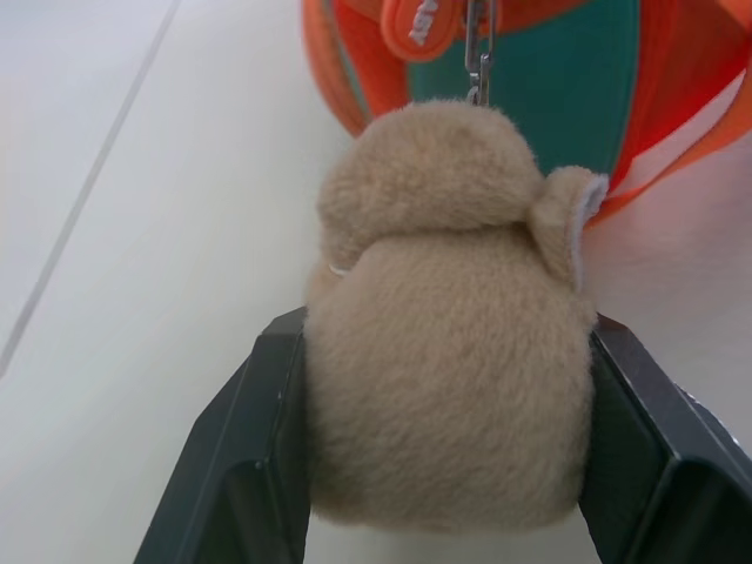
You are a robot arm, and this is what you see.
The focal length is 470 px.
The camera depth at the plush toy is 68 millimeters.
The real width of the plush toy is roughly 48 millimeters.
The longest visible dimension of the plush toy is 69 millimeters.
